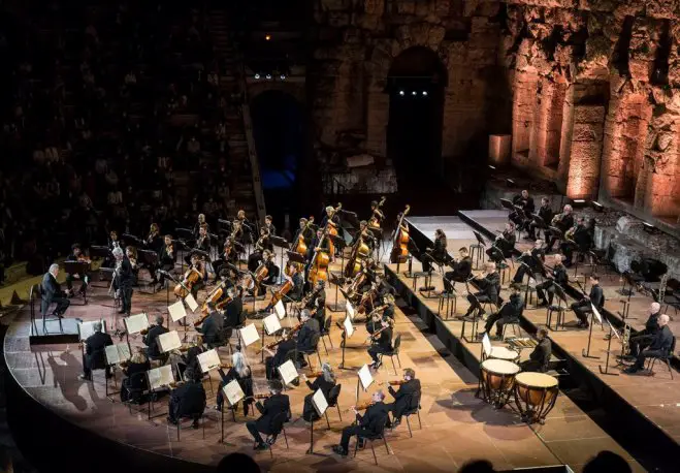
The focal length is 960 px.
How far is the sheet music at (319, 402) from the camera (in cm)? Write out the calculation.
Endpoints: (314, 391), (324, 414)
Real size: about 34.6 cm
Size in pixels = sqrt((324 - 314)^2 + (414 - 391)^2) = 25 px
Depth = focal length * real size / size in pixels = 960 * 34.6 / 25 = 1328.6 cm
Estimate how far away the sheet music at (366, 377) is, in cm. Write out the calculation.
Endpoints: (361, 366), (369, 387)
Real size: about 32.3 cm
Size in pixels = sqrt((369 - 361)^2 + (387 - 366)^2) = 22 px
Depth = focal length * real size / size in pixels = 960 * 32.3 / 22 = 1409.5 cm
